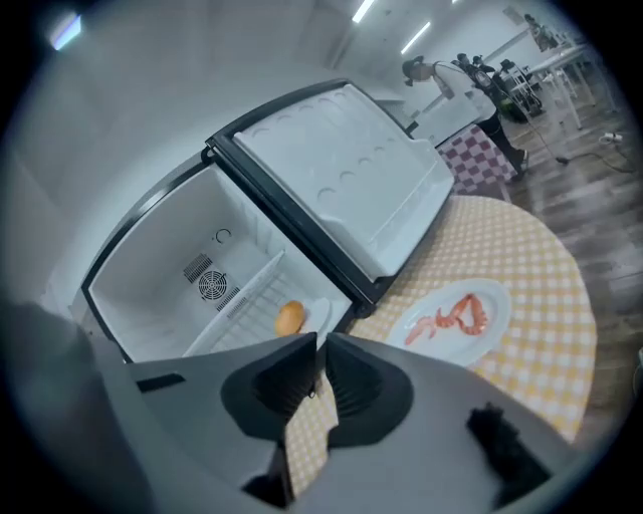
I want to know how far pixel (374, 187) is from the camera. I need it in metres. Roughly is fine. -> About 0.28m
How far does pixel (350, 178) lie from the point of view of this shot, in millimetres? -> About 270mm
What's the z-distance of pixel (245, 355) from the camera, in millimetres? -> About 62mm
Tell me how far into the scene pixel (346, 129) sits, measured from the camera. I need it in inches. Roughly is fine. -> About 11in
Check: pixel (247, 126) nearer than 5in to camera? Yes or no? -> No
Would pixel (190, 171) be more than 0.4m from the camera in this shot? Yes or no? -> No
